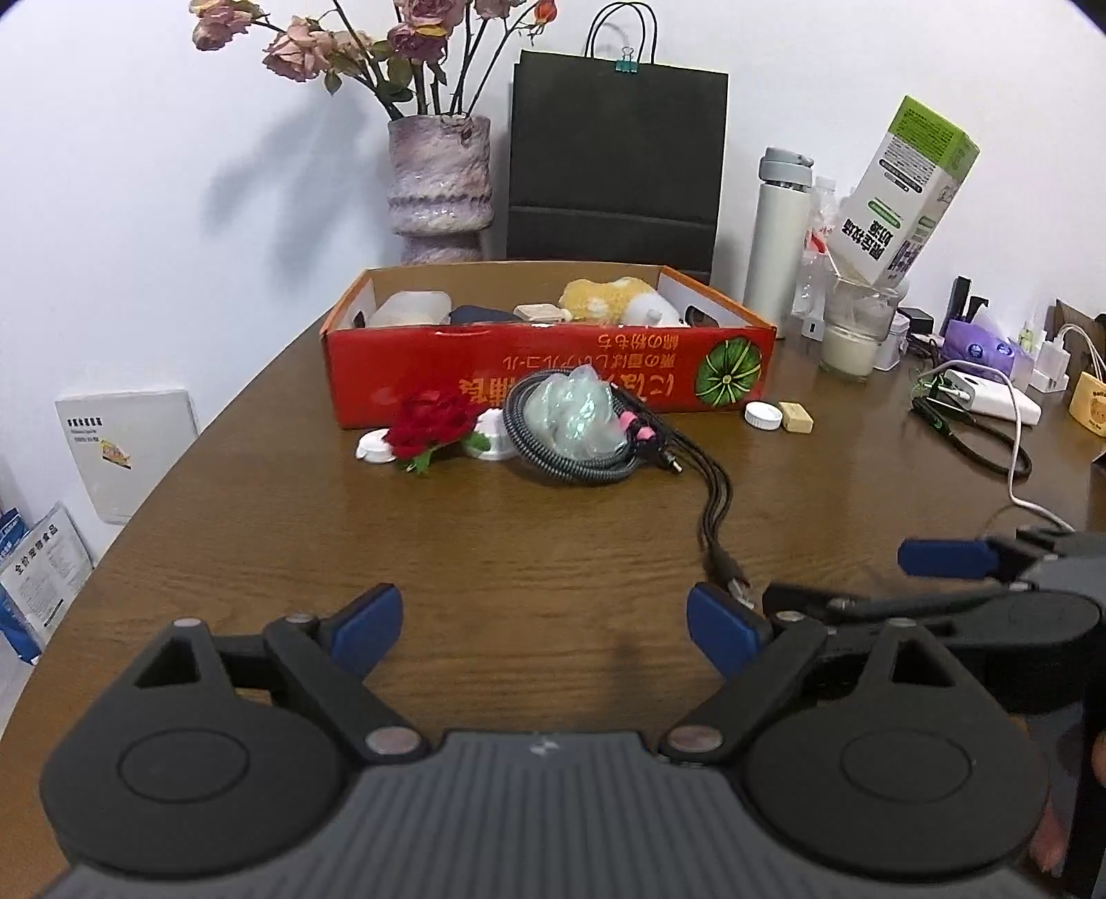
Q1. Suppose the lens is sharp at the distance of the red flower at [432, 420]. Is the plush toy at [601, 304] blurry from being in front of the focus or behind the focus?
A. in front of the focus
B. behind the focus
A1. B. behind the focus

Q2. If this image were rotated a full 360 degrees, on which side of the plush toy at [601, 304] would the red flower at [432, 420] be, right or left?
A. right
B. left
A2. B. left

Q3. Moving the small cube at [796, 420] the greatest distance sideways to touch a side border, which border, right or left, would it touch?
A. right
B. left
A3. B. left

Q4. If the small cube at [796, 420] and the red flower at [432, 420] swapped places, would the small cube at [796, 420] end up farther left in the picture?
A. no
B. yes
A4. B. yes

